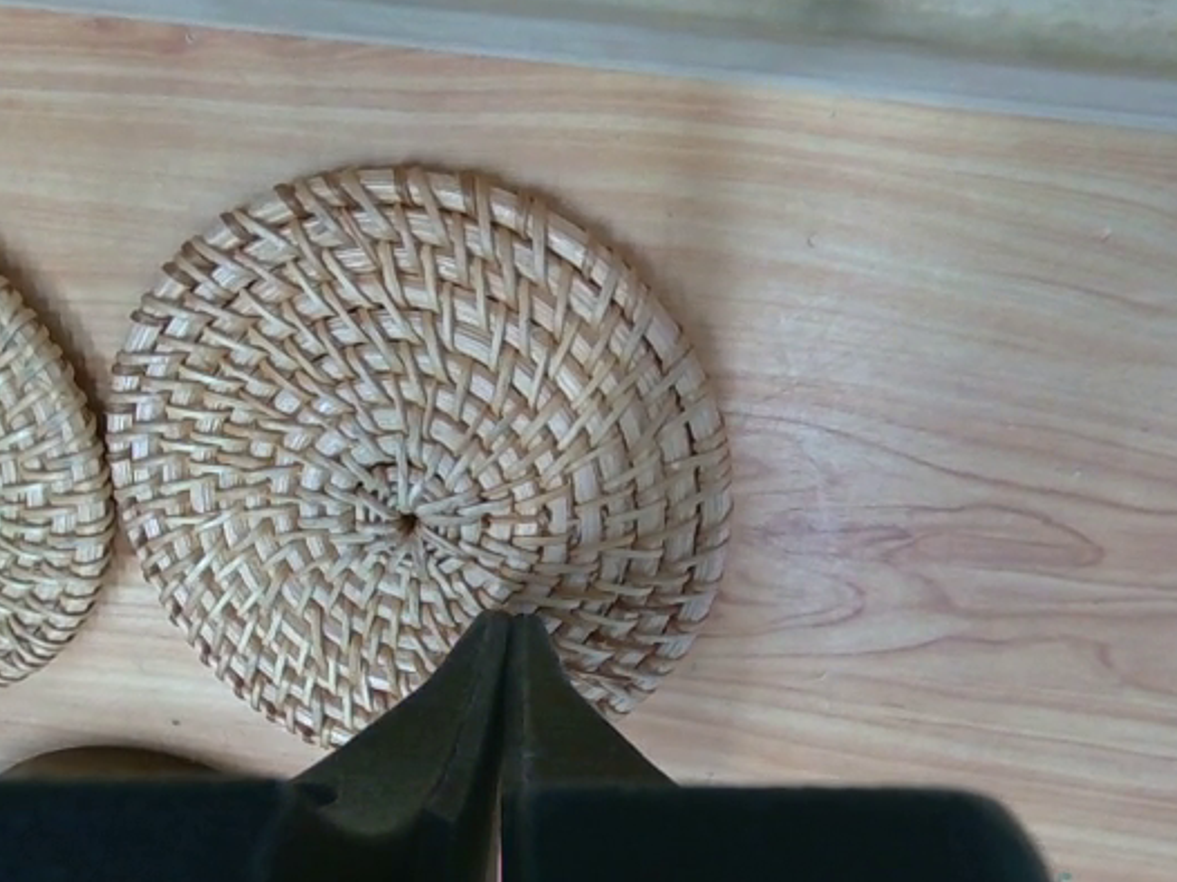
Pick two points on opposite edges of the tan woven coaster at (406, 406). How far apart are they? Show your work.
True size ≈ 10.4 cm
Opposite edges: (115, 481), (720, 415)
Size in the image = √((720 - 115)² + (481 - 415)²) = 609 px
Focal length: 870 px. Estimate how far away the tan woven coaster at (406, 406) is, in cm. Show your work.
Distance = focal length · true size / size in the image = 870 · 10.4 / 609 = 14.9 cm
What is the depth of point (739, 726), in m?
0.16
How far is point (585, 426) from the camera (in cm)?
13.7
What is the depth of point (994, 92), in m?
0.12
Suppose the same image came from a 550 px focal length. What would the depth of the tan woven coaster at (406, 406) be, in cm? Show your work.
Distance = focal length · true size / size in the image = 550 · 10.4 / 609 = 9.4 cm
